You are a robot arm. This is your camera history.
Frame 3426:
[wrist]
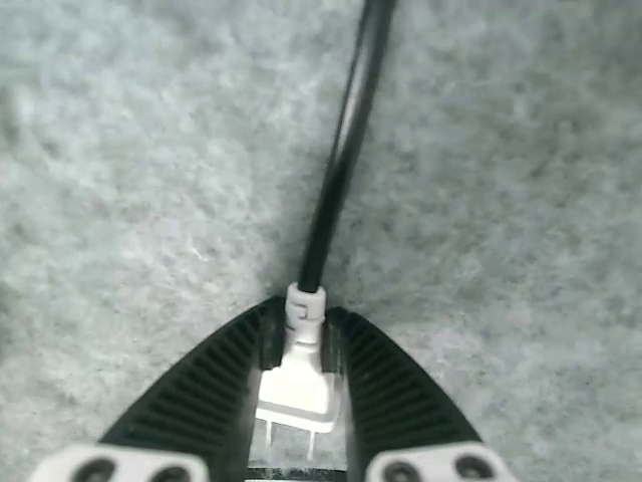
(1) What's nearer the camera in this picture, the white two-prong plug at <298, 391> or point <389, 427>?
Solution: point <389, 427>
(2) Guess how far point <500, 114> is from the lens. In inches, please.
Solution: 3.5
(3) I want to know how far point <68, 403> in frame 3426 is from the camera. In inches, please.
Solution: 5.6
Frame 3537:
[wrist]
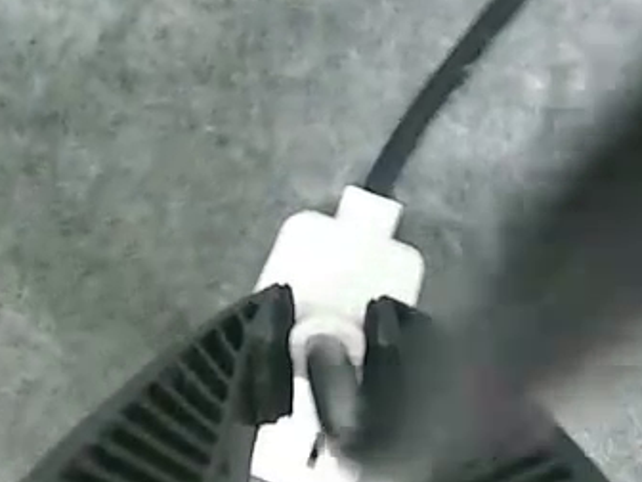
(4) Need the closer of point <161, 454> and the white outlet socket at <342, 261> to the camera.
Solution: point <161, 454>
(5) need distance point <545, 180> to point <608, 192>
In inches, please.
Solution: 0.5
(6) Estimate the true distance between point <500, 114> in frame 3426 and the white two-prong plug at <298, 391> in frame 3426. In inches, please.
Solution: 3.3
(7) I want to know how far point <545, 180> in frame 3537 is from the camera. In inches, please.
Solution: 6.6
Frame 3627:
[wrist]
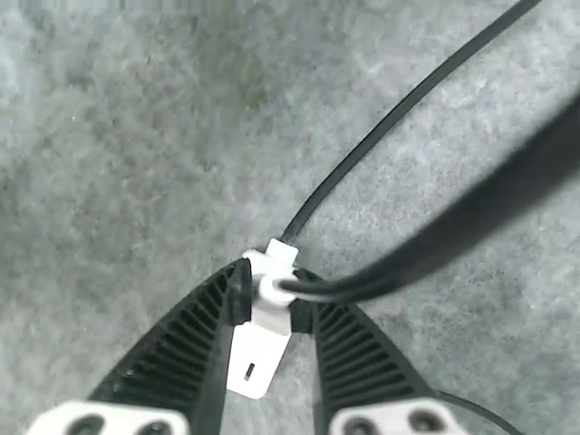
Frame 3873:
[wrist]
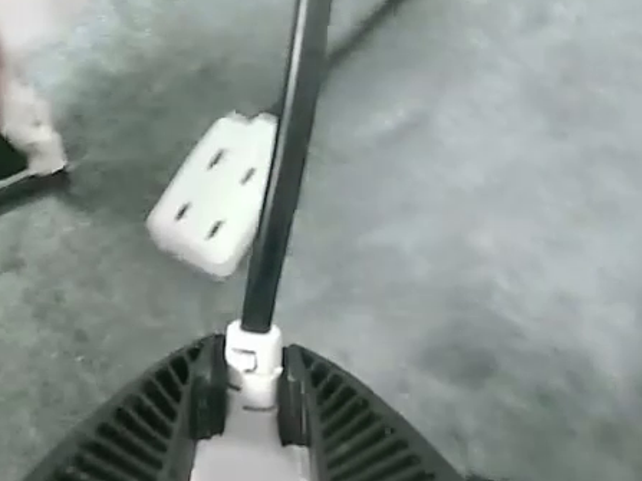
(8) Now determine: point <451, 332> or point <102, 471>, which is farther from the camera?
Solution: point <451, 332>
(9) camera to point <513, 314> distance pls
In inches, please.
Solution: 8.6
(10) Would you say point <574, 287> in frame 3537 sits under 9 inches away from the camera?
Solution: Yes
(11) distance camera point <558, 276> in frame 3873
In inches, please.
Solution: 8.7
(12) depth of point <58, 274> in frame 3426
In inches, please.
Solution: 4.5
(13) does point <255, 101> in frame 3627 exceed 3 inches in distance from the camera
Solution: Yes
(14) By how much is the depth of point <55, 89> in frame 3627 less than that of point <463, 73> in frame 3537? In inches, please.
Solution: 1.4
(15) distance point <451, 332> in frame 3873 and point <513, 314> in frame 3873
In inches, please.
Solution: 0.8
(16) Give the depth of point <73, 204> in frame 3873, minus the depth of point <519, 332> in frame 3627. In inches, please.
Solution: 2.8
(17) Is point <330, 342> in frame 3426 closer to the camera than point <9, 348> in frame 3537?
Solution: Yes
